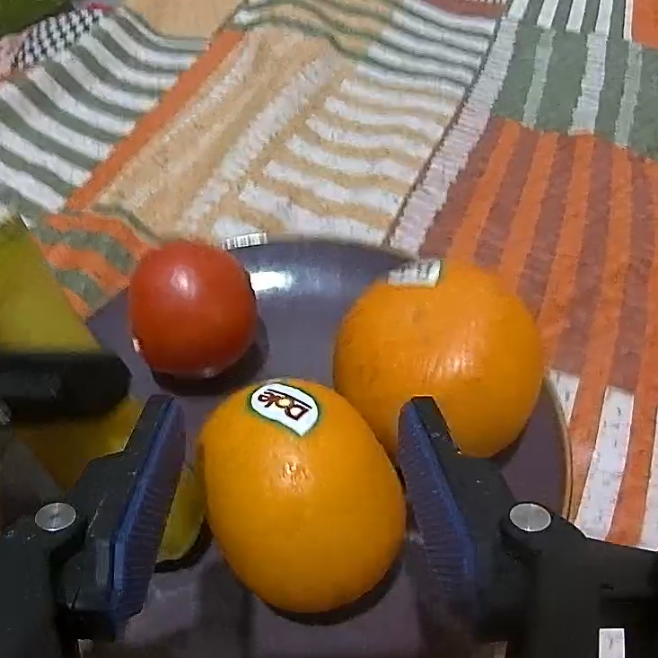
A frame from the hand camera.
Which side of the red tomato near (191, 295) needs a block so the large Dole orange near (301, 486) can't slide sideways into it, right or left, from the camera's view? Format: JSON
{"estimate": "right"}
Would pushing the red tomato near (191, 295) away from the large Dole orange near (301, 486) send it rightward in this image? Format: JSON
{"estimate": "no"}
If a sensor reports each object's distance from the lens in meters, which reading would be higher, the red tomato near (191, 295) or the large Dole orange near (301, 486)? Format: JSON
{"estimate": "the red tomato"}
